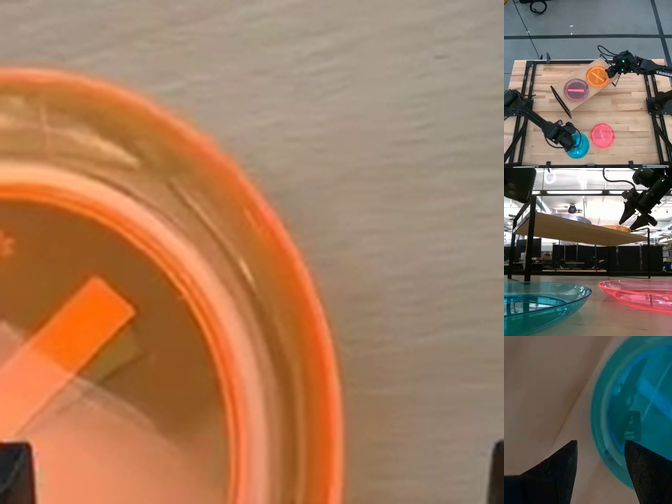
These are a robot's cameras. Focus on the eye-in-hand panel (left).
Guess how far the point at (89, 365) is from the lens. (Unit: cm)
I'd estimate 17.4 centimeters.
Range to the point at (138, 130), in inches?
Somewhere near 7.1 inches.
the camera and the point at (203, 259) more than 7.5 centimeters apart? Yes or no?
Yes.
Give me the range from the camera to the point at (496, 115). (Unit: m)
Estimated at 0.174 meters.
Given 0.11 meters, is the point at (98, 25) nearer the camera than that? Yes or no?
No.
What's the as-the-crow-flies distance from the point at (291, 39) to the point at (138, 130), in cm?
I get 3.8 centimeters.
